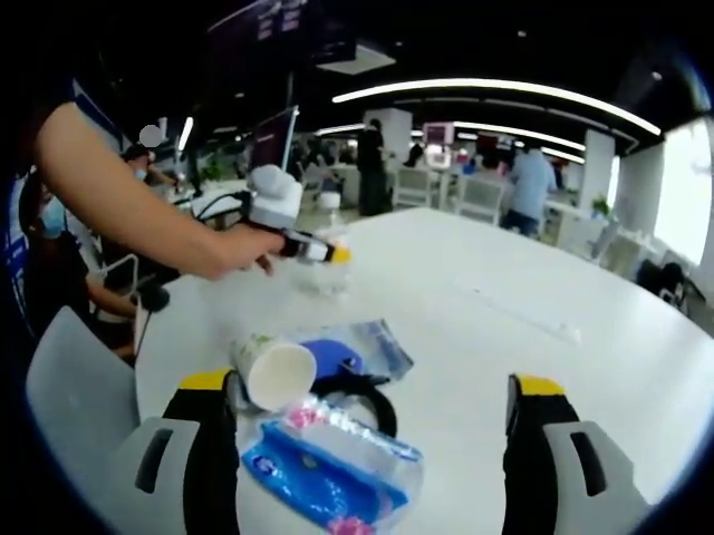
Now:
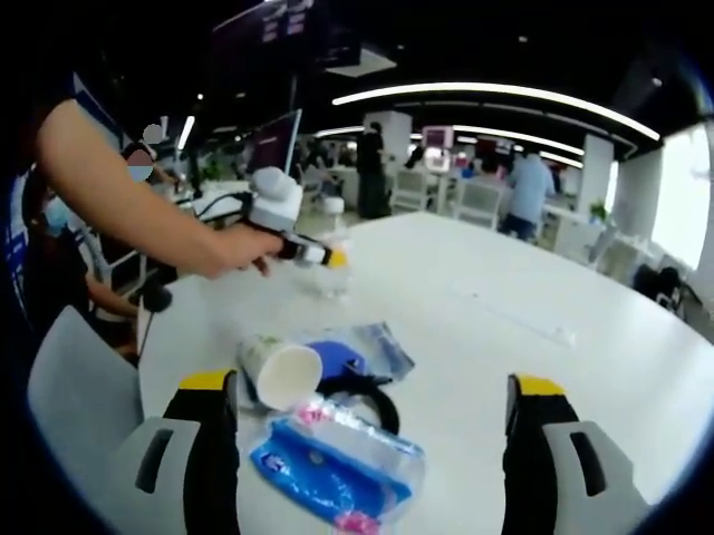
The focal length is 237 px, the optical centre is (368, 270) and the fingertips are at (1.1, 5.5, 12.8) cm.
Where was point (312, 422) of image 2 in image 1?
[305, 424]
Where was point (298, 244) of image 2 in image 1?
[299, 242]
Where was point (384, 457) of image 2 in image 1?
[379, 461]
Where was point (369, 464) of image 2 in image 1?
[363, 468]
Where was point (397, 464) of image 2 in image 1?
[393, 469]
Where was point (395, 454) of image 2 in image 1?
[391, 458]
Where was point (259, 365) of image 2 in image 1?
[249, 364]
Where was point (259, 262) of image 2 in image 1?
[262, 260]
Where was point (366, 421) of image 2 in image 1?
[362, 423]
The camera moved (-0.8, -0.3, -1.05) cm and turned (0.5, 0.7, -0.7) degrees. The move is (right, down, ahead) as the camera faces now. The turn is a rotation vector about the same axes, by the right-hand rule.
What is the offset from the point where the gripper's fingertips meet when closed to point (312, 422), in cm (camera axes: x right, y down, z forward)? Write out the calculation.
Match in image 1: (305, 424)
Lens distortion: too large to triangulate
Depth ≈ 15.1 cm
Right of the camera ≈ -4.2 cm
Down from the camera ≈ 11.7 cm
From the fingertips = (right, down, depth) − fingertips = (-4.2, 11.7, 15.1) − (1.1, 5.5, 12.8) = (-5.3, 6.2, 2.3) cm
Would closing now pinch that exact spot? no
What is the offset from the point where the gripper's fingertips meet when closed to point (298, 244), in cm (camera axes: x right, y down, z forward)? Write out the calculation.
Match in image 1: (299, 242)
Lens distortion: small
Without the rotation = (299, 242) rotated by (-0.5, -0.7, 0.7) degrees = (296, 243)
Disparity in x = 296 − 298 = -2 px, too small to triangulate
Depth ≈ 31.1 cm
Right of the camera ≈ -9.5 cm
Down from the camera ≈ -3.6 cm
From the fingertips = (right, down, depth) − fingertips = (-9.5, -3.6, 31.1) − (1.1, 5.5, 12.8) = (-10.6, -9.1, 18.3) cm
Would closing now pinch that exact spot? no
